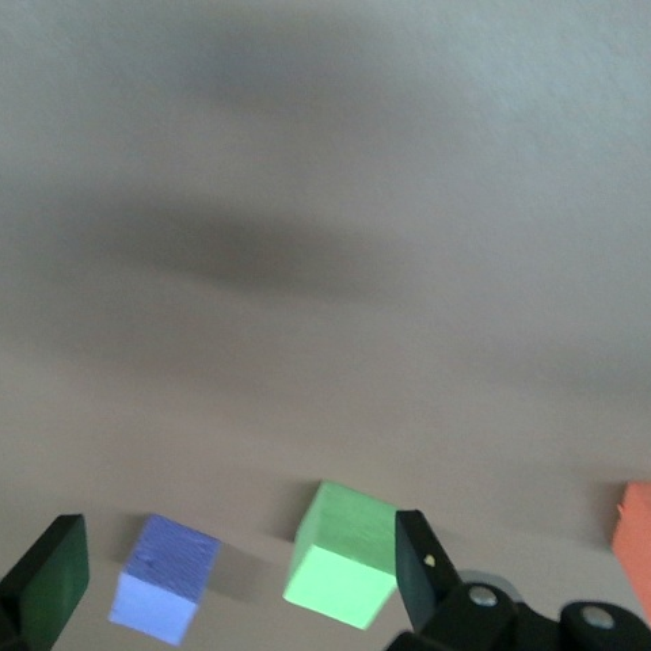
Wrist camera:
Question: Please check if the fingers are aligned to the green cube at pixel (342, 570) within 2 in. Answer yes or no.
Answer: no

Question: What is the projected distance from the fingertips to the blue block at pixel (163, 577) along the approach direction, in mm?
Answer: Approximately 203 mm.

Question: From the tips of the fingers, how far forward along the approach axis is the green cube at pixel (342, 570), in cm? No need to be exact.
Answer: 15 cm from the fingertips.

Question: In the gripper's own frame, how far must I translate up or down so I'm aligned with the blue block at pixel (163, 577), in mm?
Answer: The gripper's vertical error to the blue block at pixel (163, 577), expressed in its own frame, is 147 mm down.

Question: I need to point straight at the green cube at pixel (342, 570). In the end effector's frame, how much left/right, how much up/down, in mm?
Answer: Move the gripper 53 mm to the right and 112 mm down.

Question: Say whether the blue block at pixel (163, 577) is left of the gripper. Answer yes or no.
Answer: yes

